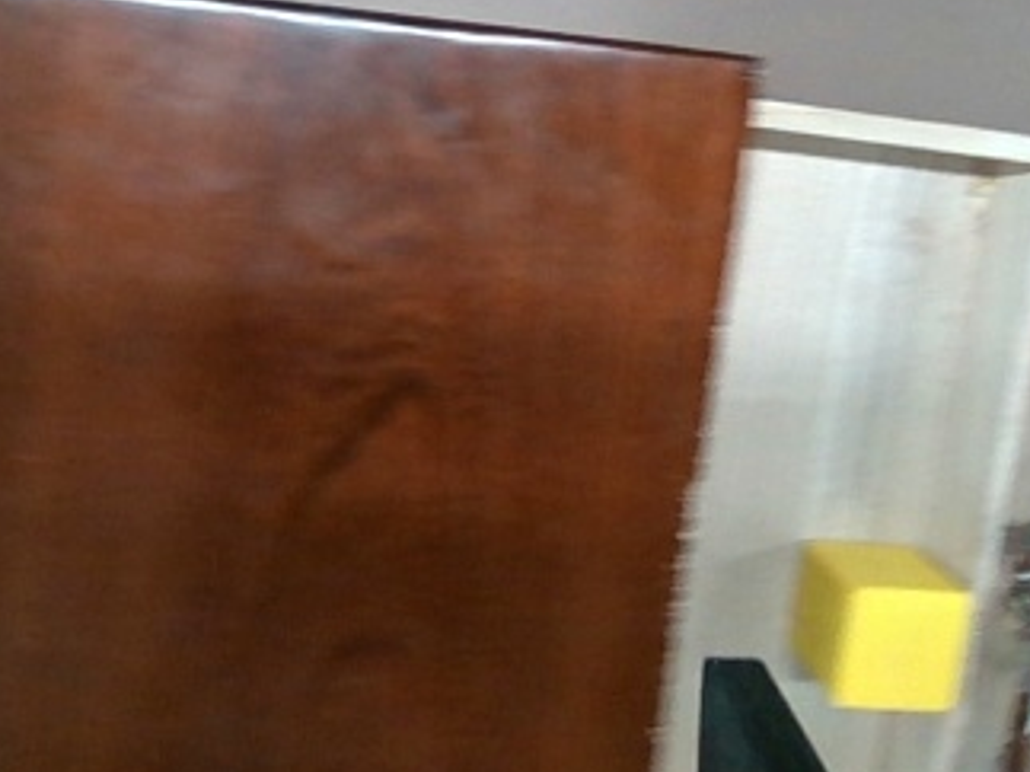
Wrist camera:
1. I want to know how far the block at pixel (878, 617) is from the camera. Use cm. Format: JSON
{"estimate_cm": 47.0}
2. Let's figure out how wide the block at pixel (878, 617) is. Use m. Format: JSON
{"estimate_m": 0.067}
